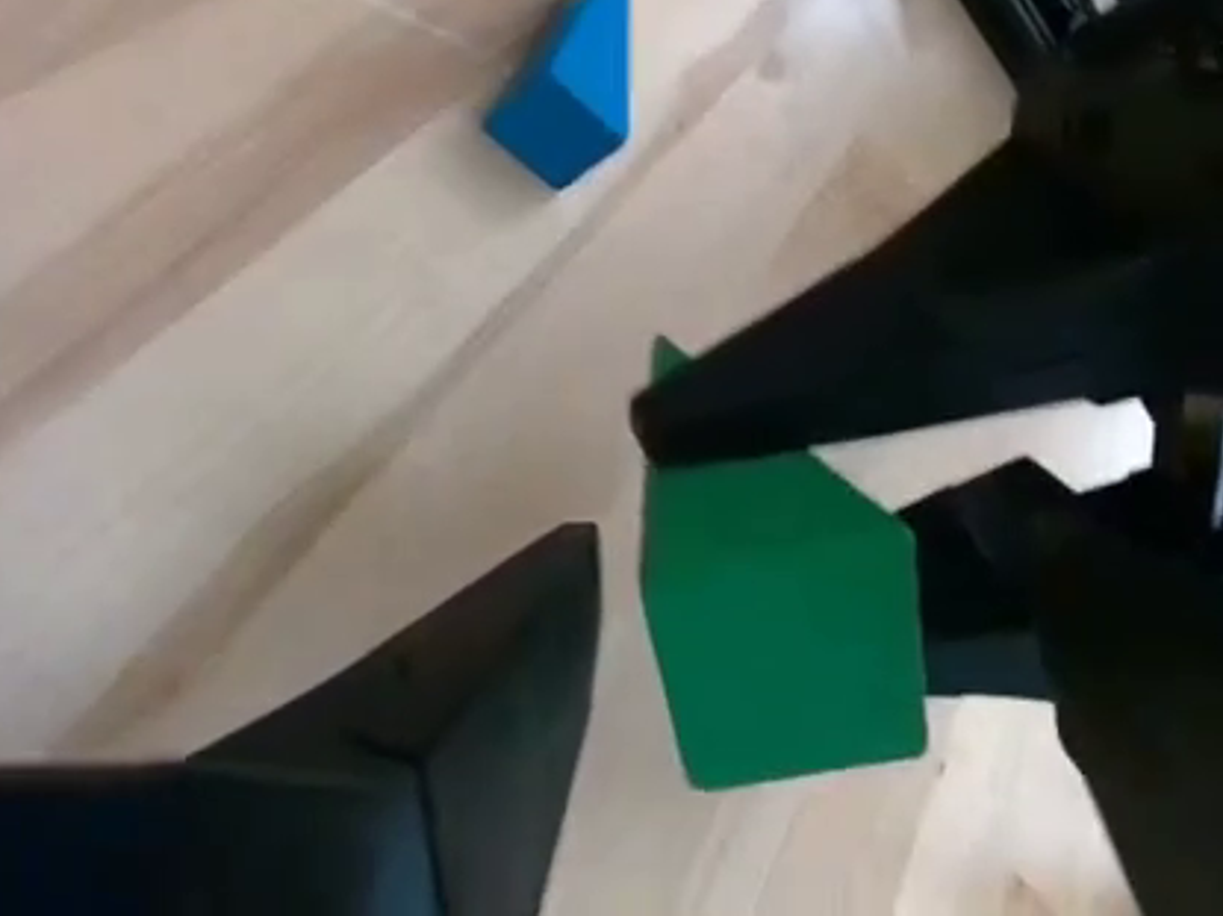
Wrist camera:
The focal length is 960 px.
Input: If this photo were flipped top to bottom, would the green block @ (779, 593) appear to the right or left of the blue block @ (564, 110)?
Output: right
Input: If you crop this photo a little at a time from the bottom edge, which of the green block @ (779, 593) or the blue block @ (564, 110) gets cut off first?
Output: the green block
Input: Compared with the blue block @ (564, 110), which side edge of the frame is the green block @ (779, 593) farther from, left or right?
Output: left
